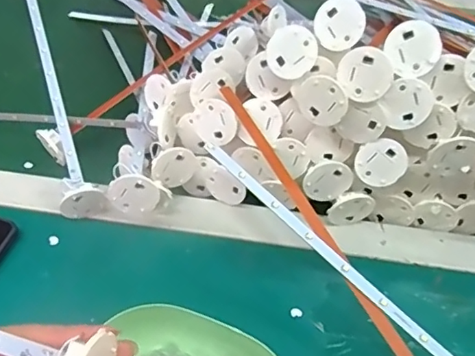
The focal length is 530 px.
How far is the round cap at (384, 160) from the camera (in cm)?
41.8
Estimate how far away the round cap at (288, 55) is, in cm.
40.5
